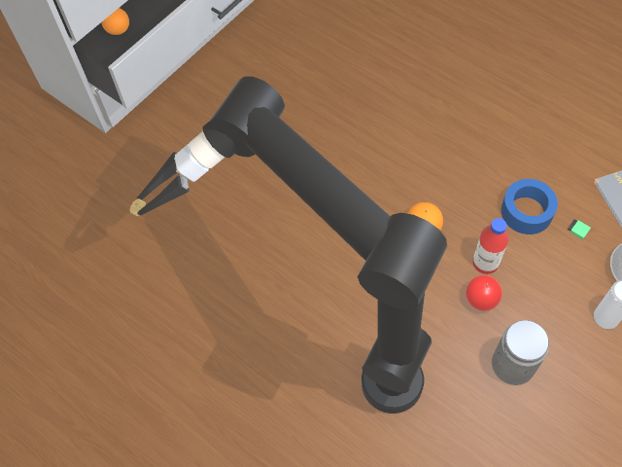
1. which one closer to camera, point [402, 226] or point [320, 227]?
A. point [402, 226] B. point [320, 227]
A
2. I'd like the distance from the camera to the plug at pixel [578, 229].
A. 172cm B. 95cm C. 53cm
A
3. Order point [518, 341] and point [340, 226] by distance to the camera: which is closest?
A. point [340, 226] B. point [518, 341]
A
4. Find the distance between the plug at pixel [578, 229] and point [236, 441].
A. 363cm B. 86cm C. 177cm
B
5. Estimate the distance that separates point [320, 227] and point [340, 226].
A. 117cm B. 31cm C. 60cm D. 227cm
C
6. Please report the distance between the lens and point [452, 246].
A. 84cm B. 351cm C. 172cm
C
